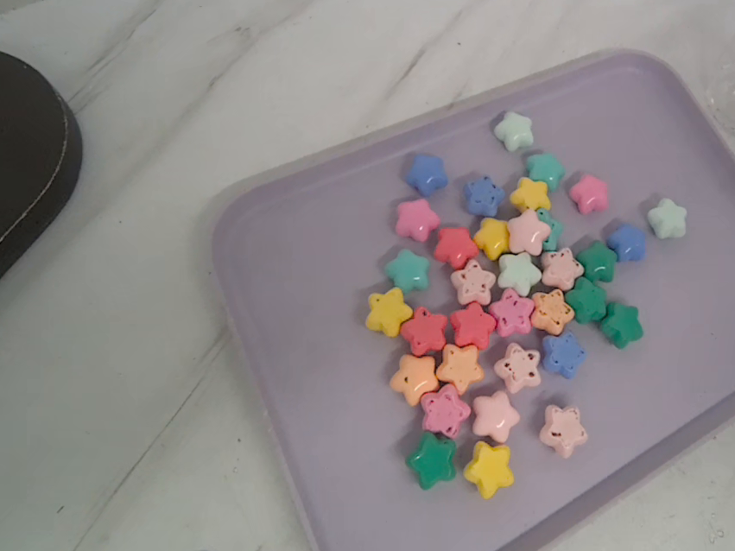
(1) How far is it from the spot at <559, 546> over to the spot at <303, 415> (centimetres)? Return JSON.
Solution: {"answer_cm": 13.3}
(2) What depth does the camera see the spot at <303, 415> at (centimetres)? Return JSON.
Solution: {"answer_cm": 28.8}
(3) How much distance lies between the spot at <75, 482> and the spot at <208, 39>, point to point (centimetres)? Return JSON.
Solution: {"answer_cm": 23.2}
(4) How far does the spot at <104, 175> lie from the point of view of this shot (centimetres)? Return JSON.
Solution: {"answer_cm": 33.9}
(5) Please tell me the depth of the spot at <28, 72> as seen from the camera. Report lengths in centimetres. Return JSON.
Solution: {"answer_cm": 33.7}
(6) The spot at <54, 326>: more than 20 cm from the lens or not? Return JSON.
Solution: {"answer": true}
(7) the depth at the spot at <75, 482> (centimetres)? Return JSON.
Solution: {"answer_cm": 28.8}
